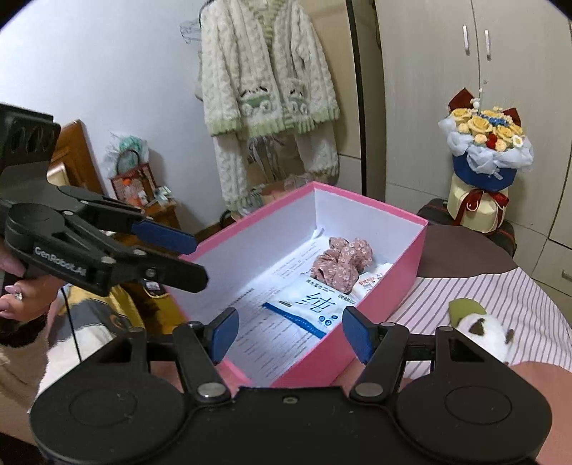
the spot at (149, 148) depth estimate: 48.5 inches.
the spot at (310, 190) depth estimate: 17.0 inches.
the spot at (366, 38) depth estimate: 32.7 inches.
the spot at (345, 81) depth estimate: 37.9 inches.
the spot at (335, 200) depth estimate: 16.4 inches.
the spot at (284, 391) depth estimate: 2.3 inches.
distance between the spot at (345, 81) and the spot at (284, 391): 48.0 inches.
